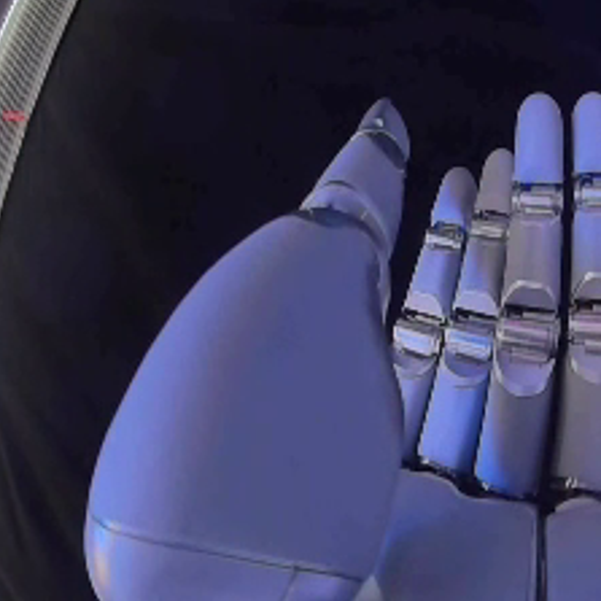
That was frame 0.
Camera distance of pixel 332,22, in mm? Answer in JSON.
{"estimate_mm": 635}

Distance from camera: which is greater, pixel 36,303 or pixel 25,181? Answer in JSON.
{"estimate": "pixel 25,181"}

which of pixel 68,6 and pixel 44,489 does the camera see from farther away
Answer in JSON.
{"estimate": "pixel 68,6"}

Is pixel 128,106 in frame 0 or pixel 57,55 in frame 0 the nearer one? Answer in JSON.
{"estimate": "pixel 128,106 in frame 0"}

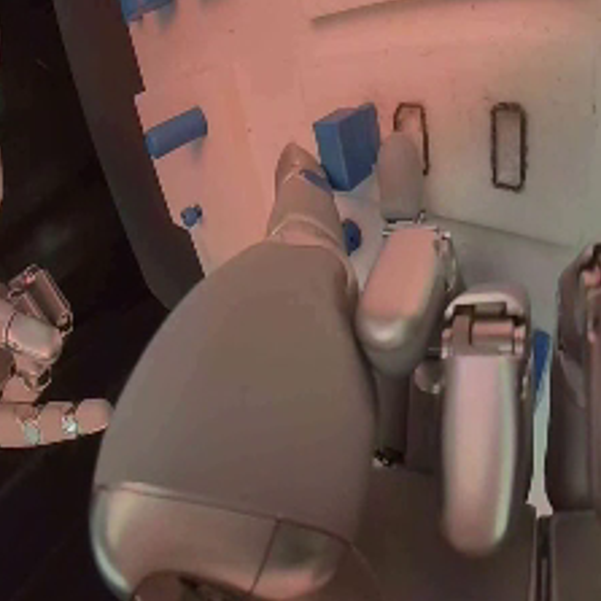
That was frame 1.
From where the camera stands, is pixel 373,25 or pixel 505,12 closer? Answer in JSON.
{"estimate": "pixel 505,12"}

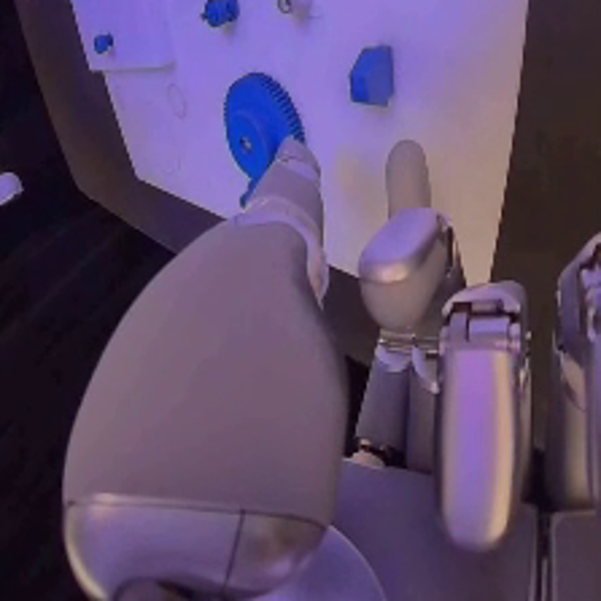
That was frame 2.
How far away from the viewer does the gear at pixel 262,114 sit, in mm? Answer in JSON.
{"estimate_mm": 200}

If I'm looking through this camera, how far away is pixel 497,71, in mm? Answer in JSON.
{"estimate_mm": 121}

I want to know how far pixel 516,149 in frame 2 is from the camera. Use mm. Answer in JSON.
{"estimate_mm": 134}

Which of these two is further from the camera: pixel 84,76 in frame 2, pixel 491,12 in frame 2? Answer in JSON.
{"estimate": "pixel 84,76 in frame 2"}

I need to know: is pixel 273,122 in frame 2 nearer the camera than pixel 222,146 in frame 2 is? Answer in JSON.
{"estimate": true}

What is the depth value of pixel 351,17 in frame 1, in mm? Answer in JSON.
{"estimate_mm": 125}

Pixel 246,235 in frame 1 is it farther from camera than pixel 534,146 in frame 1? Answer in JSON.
{"estimate": true}

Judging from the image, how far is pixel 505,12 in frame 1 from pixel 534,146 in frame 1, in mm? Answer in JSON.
{"estimate_mm": 35}

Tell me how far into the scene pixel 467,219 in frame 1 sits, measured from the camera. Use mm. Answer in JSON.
{"estimate_mm": 126}

